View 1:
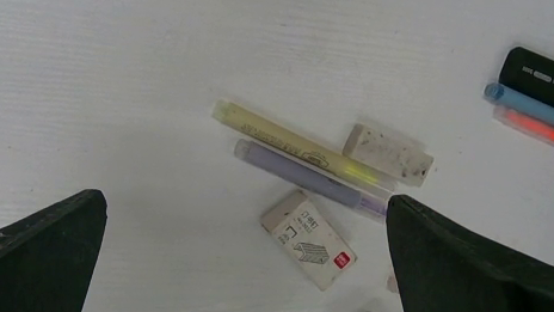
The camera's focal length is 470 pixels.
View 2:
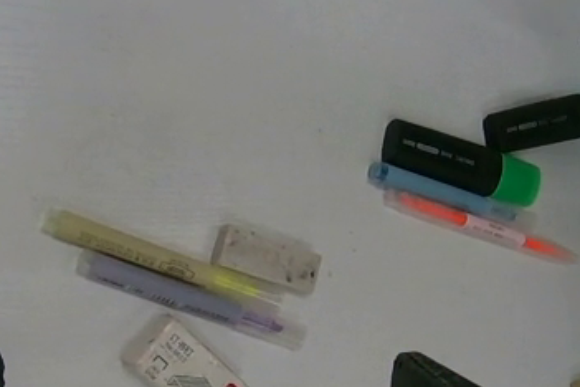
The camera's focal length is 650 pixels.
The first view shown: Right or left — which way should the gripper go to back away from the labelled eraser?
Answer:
left
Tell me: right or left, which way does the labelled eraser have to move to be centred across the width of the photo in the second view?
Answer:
right
